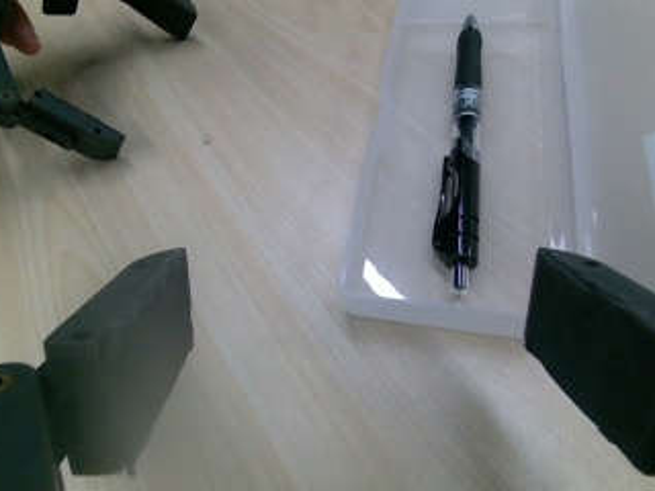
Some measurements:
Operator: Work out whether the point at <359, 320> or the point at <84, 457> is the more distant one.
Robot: The point at <359, 320>
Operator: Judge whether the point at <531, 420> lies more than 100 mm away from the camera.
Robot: Yes
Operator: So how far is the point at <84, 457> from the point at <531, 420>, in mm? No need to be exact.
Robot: 120 mm
